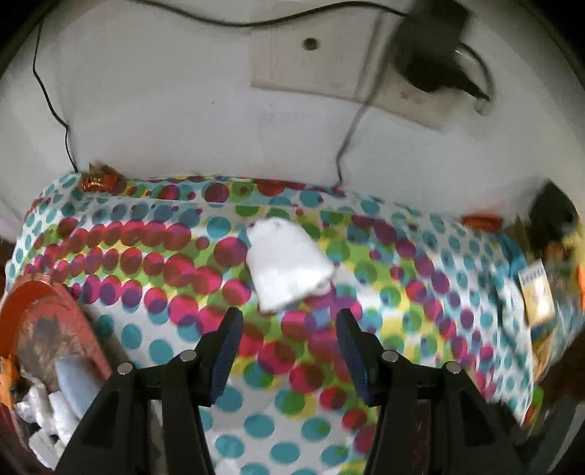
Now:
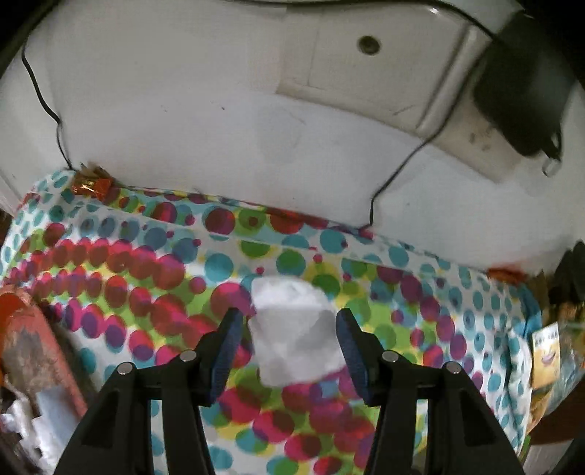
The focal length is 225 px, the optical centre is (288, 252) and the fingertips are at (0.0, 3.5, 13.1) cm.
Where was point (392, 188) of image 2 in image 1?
[350, 148]
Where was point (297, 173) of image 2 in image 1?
[274, 146]
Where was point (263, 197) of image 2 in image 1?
[251, 171]
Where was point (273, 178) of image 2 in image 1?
[257, 155]
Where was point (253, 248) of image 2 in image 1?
[245, 209]
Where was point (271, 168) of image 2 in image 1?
[254, 147]
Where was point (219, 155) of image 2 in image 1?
[212, 140]
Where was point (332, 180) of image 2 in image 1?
[302, 148]
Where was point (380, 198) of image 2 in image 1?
[344, 158]
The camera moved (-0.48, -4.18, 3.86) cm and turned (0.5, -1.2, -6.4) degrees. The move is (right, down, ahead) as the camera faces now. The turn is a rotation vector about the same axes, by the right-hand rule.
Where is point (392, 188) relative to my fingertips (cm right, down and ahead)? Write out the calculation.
Match in image 1: (350, 148)
Lens distortion: too large to triangulate
Depth by eye ≈ 15.3 cm
Right of the camera ≈ 7.8 cm
Down from the camera ≈ -4.9 cm
From the fingertips = (right, down, depth) - fingertips = (7.8, -4.9, 15.3) - (0.0, 3.5, 13.1) = (7.8, -8.4, 2.2) cm
Is that point where the fingertips would close? no
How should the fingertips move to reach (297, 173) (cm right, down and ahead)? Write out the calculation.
Match in image 1: (274, 146)
Lens distortion: too large to triangulate
Depth by eye ≈ 16.2 cm
Right of the camera ≈ 0.7 cm
Down from the camera ≈ -6.0 cm
From the fingertips = (right, down, depth) - fingertips = (0.7, -6.0, 16.2) - (0.0, 3.5, 13.1) = (0.7, -9.5, 3.1) cm
Is that point where the fingertips would close? no
